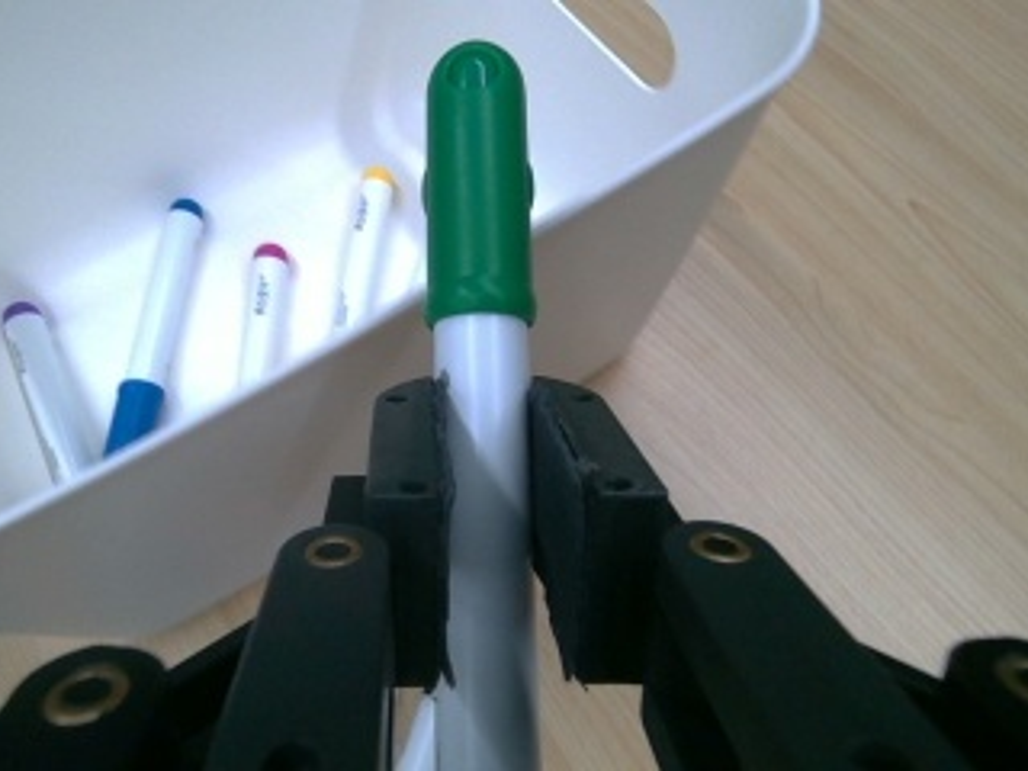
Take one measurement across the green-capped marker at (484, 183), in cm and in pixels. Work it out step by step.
True size ~ 1.6 cm
Opposite edges: (425, 185), (530, 182)
Size in the image = sqrt((530 - 425)**2 + (185 - 182)**2) = 105 px
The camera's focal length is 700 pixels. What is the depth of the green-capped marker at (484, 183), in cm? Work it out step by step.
Depth = focal length * true size / size in the image = 700 * 1.6 / 105 = 10.7 cm
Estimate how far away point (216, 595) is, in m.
0.236
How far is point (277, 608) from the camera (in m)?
0.063
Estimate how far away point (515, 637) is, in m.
0.089
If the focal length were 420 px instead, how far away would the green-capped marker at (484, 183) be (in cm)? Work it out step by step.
Depth = focal length * true size / size in the image = 420 * 1.6 / 105 = 6.4 cm
